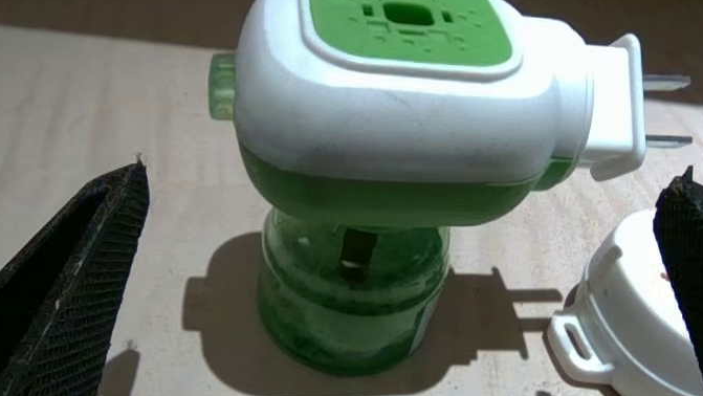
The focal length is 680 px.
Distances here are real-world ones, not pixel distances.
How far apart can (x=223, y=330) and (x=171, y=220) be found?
0.134ft

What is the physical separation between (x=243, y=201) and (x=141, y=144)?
40 millimetres

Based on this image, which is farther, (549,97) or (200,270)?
(200,270)

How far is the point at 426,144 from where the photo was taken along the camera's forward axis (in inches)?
4.38

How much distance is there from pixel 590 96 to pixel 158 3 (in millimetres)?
209

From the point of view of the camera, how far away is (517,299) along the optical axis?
0.184 meters

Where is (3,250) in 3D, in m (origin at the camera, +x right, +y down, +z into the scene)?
(-0.087, 0.013, 0.169)

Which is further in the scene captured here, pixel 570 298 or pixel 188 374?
pixel 570 298

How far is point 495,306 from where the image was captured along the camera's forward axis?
0.180 metres

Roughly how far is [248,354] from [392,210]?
5.9 centimetres

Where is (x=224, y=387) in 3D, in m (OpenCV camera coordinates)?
(-0.028, 0.042, 0.149)

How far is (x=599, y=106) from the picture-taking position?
0.129 meters

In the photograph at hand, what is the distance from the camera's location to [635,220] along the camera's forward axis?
0.567ft

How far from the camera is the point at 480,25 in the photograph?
12.2 centimetres

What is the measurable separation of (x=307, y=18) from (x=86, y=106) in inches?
5.20

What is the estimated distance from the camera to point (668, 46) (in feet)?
1.069

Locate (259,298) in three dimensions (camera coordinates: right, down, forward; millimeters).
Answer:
(-22, 24, 164)

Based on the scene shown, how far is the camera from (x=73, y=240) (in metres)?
0.097

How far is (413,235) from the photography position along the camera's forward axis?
0.486 ft

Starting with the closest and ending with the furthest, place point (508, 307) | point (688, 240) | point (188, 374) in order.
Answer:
point (688, 240)
point (188, 374)
point (508, 307)

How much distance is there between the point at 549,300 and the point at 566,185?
5.5cm

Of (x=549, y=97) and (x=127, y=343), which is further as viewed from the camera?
(x=127, y=343)

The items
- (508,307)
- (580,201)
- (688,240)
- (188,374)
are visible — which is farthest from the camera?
(580,201)
